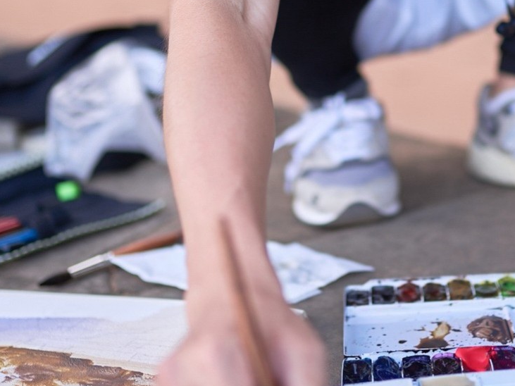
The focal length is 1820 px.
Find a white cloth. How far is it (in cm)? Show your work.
Pixel: (282, 260)
Edges: (110, 257), (369, 268)
Size in pixels = √((369 - 110)² + (268 - 257)²) = 259 px
Real size ≈ 17.7 cm
Depth = focal length × real size / size in pixels = 1820 × 17.7 / 259 = 124.4 cm
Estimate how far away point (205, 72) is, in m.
0.987
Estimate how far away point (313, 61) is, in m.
1.351
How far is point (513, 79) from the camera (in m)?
1.405
